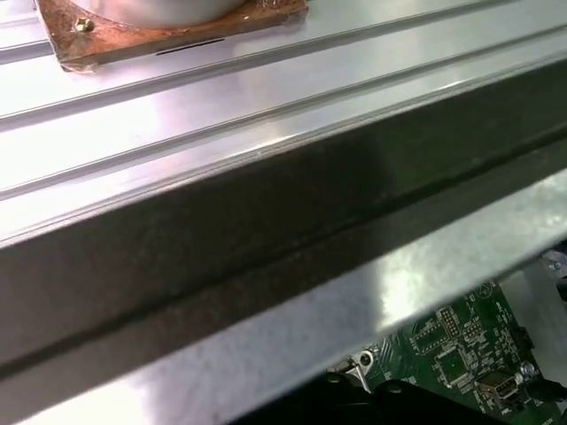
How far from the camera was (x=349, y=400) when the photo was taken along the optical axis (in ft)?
0.325

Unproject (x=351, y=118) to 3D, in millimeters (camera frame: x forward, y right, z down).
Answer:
(233, 46, -65)

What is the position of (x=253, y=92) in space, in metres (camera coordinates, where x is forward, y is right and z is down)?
(0.222, -0.018, -0.078)

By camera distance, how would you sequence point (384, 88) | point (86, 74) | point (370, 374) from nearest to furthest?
point (370, 374) < point (86, 74) < point (384, 88)

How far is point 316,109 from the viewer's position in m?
0.229

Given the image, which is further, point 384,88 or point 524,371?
point 384,88

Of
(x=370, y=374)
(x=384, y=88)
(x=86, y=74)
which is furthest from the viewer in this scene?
(x=384, y=88)

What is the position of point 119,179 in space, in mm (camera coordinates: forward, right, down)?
(193, -90, -20)

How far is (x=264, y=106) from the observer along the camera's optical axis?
221 millimetres

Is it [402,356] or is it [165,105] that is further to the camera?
[165,105]

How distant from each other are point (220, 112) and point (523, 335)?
0.220 meters

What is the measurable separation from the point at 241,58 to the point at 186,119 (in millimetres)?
55

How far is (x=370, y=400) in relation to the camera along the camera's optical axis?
3.94 inches

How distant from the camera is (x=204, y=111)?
212 mm

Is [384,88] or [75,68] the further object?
[384,88]

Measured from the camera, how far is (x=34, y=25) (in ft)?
0.657

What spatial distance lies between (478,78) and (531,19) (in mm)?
82

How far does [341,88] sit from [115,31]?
0.142 meters

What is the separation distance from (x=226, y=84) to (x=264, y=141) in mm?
43

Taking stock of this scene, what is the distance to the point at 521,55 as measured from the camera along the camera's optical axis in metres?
0.279

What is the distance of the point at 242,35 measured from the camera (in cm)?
22.8

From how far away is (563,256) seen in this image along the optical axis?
23.0cm

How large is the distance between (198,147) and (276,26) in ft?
0.337
